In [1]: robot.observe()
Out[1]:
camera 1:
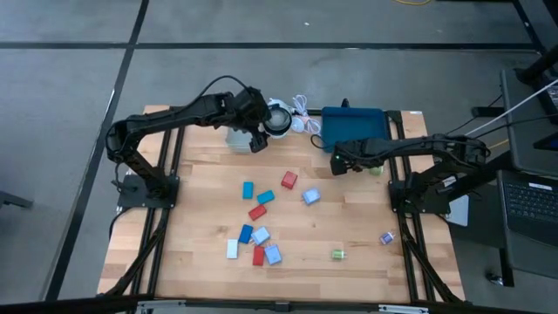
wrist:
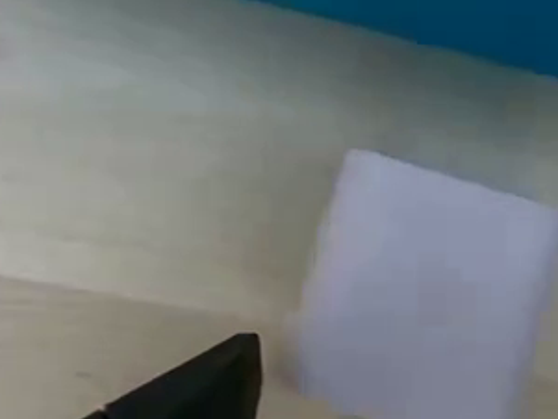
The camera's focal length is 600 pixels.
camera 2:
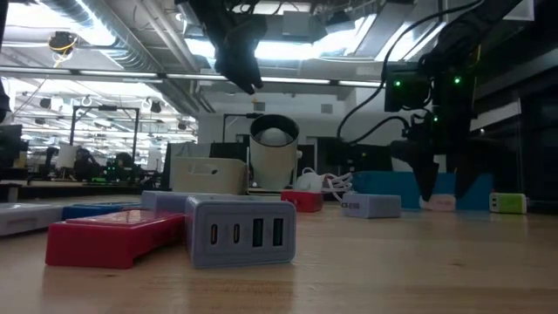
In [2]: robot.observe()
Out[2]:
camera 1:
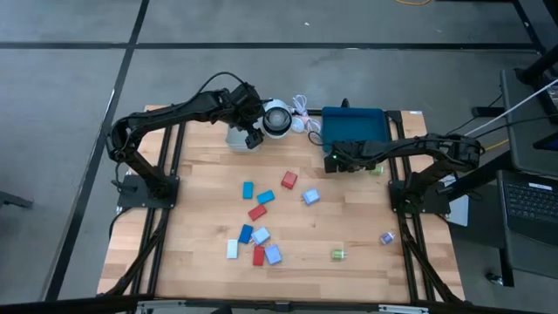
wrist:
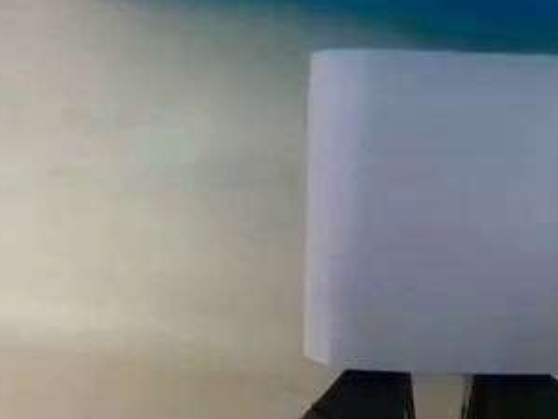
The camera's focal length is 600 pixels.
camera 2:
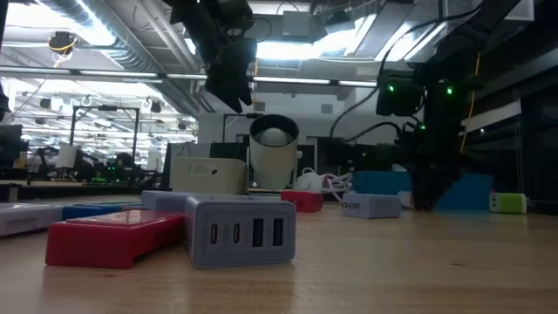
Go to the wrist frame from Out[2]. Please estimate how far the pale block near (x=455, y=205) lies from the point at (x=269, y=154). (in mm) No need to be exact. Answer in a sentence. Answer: The straight-line distance between the pale block near (x=455, y=205) and the point at (x=269, y=154) is 44 mm.
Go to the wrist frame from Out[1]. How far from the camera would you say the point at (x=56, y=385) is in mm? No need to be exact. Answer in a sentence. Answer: Along the camera's viewing axis, the point at (x=56, y=385) is 130 mm out.
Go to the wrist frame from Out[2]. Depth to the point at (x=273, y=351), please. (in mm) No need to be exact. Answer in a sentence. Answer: Along the camera's viewing axis, the point at (x=273, y=351) is 114 mm out.
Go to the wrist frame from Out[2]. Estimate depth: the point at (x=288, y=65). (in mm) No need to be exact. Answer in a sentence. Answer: The camera sees the point at (x=288, y=65) at a depth of 112 mm.
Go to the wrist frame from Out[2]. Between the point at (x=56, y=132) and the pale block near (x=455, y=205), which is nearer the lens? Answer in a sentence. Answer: Between the pale block near (x=455, y=205) and the point at (x=56, y=132), the one more in the foreground is the pale block near (x=455, y=205).
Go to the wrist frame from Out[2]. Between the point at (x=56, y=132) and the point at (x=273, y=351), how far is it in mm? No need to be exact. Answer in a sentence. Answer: The distance from the point at (x=273, y=351) to the point at (x=56, y=132) is 59 mm.
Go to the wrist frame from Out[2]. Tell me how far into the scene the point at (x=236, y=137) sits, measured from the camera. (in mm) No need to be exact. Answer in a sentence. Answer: Judging by eye, the point at (x=236, y=137) is 115 mm from the camera.
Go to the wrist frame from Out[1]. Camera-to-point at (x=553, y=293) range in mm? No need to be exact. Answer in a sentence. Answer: Measured from the camera, the point at (x=553, y=293) is 120 mm away.
